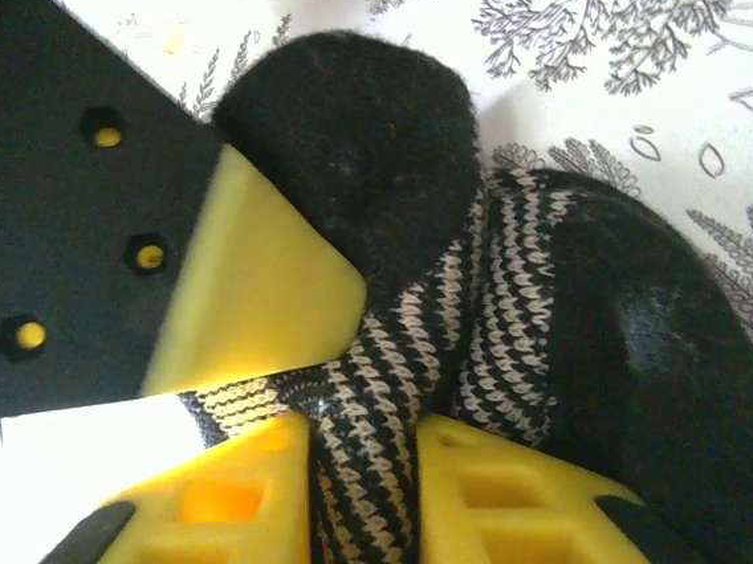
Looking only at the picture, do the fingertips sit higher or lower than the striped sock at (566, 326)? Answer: lower
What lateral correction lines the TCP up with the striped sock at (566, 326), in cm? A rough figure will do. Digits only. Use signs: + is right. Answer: 3
